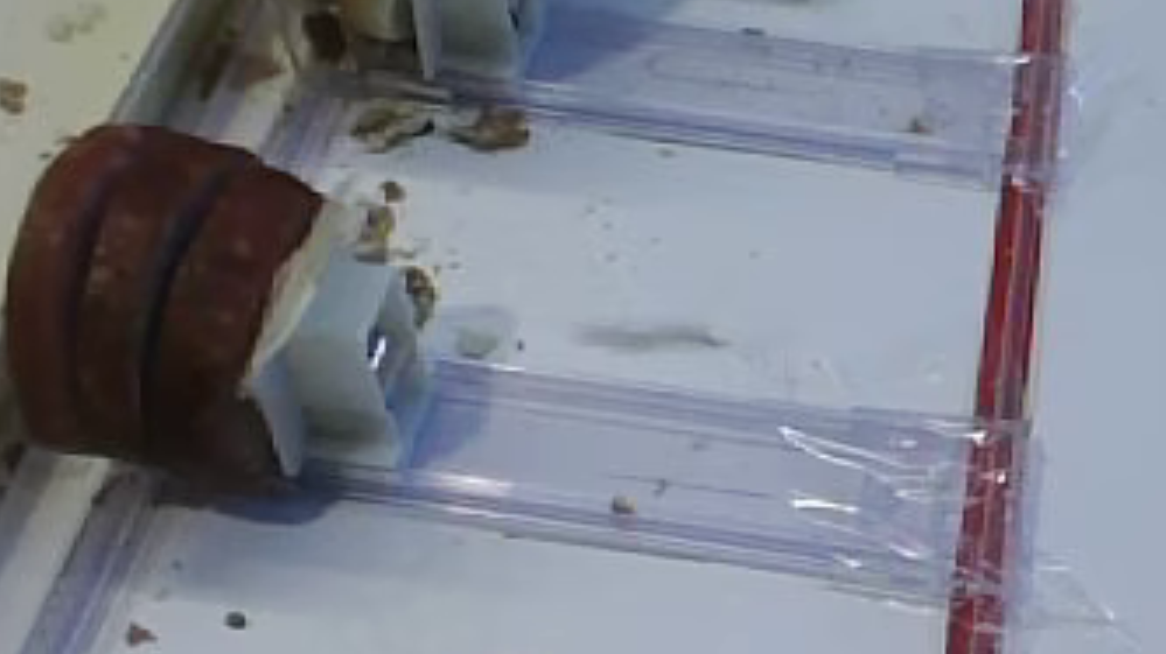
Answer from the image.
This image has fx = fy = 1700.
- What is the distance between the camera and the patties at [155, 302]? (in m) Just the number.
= 0.293
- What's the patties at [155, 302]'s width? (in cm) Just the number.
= 4.7
